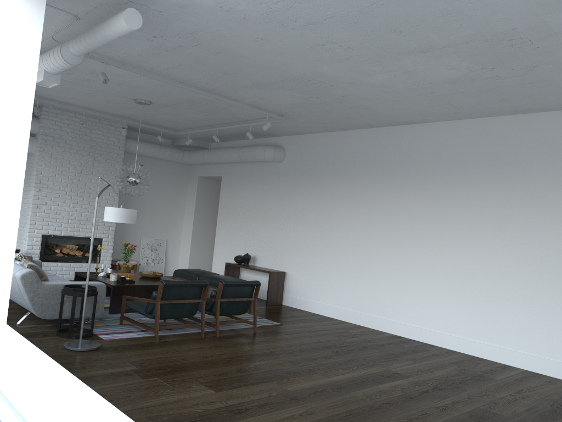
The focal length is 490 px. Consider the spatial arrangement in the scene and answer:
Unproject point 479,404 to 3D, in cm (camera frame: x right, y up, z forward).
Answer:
(183, -178, 447)

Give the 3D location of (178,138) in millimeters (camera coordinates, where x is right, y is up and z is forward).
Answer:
(-2357, 1666, 11148)

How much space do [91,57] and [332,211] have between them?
4.57 meters

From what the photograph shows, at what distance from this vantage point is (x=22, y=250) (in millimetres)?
9035

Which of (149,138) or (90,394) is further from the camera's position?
(149,138)

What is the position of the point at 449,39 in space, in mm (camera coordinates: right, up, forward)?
(1485, 1509, 4282)

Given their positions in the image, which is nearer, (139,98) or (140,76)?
(140,76)

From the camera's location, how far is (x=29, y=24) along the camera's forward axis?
10.7 feet

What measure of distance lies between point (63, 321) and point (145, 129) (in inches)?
216

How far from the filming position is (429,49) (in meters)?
4.56

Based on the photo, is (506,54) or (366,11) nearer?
(366,11)

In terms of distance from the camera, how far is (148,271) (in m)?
7.88

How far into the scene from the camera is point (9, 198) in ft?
10.6

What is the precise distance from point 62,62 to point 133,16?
4.19ft

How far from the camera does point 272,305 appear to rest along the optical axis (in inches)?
351

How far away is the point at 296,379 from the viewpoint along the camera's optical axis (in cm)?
465

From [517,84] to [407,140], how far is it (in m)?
2.39

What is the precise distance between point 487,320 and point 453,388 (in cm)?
183

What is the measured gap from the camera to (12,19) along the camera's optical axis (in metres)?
3.20

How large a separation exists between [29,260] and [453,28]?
6.60 meters

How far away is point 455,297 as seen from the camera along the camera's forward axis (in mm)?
6747

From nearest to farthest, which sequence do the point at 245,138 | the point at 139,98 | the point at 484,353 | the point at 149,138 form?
the point at 484,353 → the point at 139,98 → the point at 245,138 → the point at 149,138

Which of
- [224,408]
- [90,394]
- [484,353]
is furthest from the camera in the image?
[484,353]
